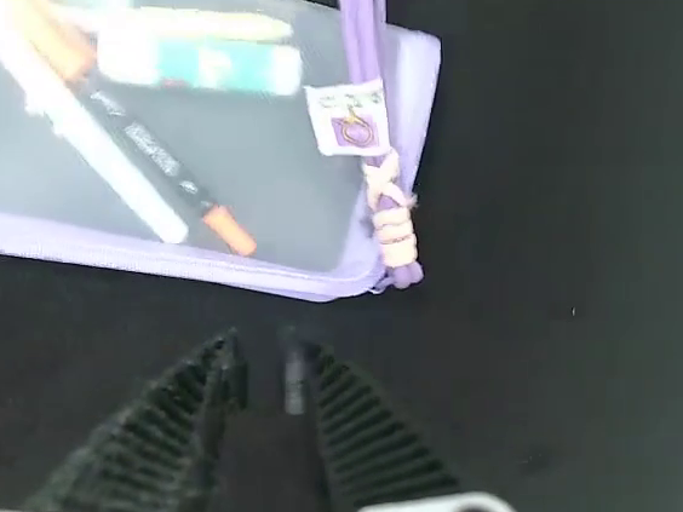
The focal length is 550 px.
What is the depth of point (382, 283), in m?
0.26
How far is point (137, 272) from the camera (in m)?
0.24
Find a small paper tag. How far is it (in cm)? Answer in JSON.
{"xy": [348, 113], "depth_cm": 22.6}
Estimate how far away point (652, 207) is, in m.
0.29
